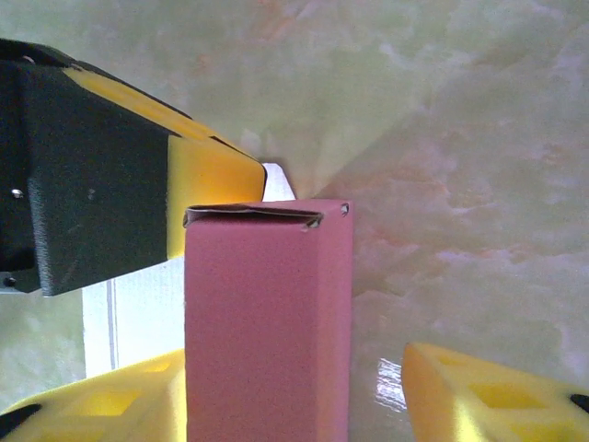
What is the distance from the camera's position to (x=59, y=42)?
0.238 m

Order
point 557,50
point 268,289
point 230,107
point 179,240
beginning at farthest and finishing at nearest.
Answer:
point 230,107, point 557,50, point 179,240, point 268,289

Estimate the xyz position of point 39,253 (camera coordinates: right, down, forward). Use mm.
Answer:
(-67, 8, 91)

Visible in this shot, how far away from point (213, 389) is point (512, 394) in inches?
2.32

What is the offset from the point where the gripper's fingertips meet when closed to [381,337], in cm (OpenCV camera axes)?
(4.5, 2.7, 10.3)

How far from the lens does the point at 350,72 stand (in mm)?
188

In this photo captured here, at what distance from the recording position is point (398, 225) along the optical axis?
18.8 centimetres

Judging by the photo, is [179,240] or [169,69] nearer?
[179,240]

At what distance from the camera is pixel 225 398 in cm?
7.1

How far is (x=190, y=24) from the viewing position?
8.28 inches

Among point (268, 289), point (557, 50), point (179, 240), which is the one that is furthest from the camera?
point (557, 50)

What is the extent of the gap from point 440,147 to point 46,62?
0.163 m

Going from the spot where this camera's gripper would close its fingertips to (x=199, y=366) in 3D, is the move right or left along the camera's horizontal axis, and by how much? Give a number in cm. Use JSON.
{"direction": "left", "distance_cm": 2.1}

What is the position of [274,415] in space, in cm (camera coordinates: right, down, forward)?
(-0.4, 3.7, 6.8)

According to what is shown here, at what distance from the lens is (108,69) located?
0.229 meters

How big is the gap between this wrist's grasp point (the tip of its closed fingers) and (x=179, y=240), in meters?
0.047

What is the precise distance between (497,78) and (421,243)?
0.087m

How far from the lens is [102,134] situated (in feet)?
0.280

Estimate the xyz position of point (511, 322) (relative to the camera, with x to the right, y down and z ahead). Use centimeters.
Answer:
(10.7, 5.0, 17.7)

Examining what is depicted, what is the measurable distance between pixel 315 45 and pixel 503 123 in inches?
4.07

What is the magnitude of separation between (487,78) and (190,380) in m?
0.180

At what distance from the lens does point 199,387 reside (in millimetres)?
72

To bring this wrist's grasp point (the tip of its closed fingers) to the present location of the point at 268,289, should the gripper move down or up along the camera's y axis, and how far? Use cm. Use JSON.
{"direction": "up", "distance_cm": 2.4}

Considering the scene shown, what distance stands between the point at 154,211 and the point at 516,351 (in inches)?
7.19

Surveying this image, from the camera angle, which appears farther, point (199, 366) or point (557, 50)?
point (557, 50)

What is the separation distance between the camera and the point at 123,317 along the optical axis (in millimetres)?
243
